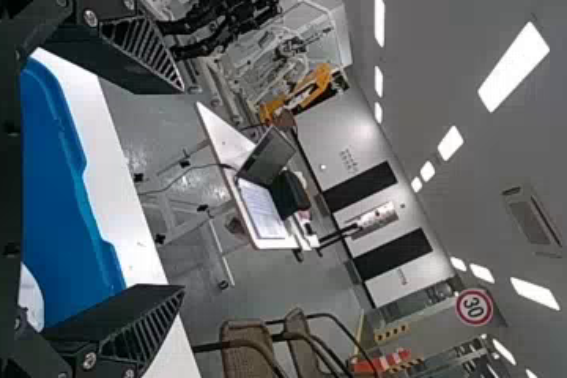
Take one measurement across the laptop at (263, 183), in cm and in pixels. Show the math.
True span ≈ 38.3 cm
Endpoints: (259, 235), (269, 128)
Span in the image = √((269 - 259)² + (235 - 128)²) = 107 px
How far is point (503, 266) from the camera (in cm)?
558.4
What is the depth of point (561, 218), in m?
3.308
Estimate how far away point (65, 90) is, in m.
0.498
